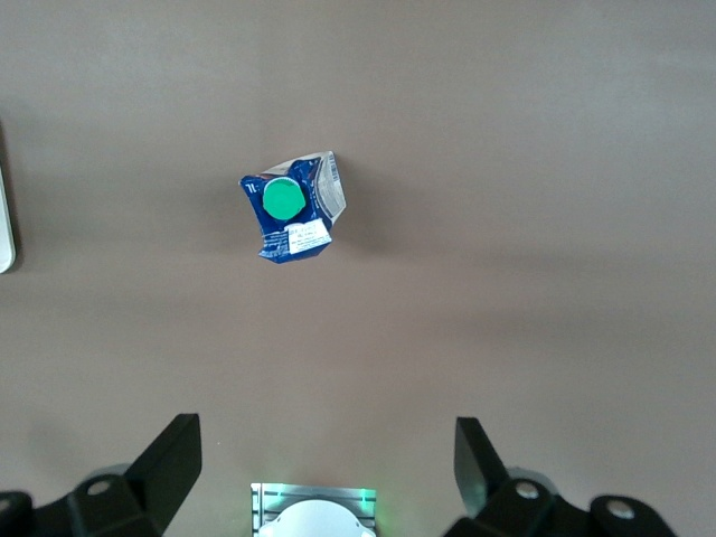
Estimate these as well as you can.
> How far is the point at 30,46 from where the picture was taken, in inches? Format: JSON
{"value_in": 19.4}
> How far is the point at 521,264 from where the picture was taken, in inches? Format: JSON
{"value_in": 22.1}
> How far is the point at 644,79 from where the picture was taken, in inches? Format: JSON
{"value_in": 19.5}
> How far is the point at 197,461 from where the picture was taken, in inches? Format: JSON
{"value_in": 5.9}
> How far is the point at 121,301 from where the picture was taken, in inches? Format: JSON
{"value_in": 23.0}
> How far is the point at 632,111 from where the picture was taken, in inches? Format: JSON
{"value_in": 19.9}
